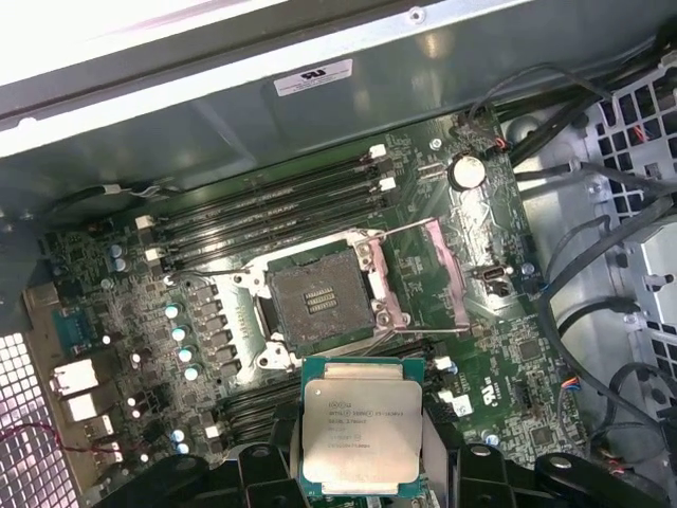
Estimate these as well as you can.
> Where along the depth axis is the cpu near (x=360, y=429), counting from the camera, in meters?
0.146 meters
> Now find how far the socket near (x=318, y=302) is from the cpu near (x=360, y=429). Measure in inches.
5.1 inches
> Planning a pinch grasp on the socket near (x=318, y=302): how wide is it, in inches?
2.3 inches
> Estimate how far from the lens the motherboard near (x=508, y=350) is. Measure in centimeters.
27.7 centimeters
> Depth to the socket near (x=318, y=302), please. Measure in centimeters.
27.1 centimeters
